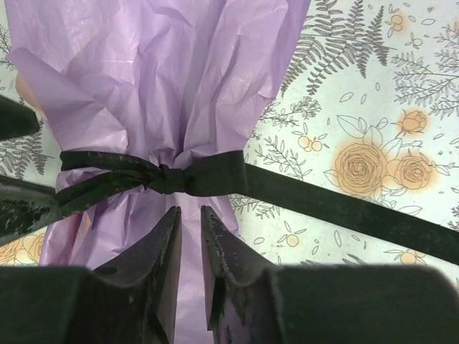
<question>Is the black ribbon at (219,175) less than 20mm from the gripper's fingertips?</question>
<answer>No</answer>
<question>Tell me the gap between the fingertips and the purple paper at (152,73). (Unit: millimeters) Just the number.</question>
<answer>101</answer>
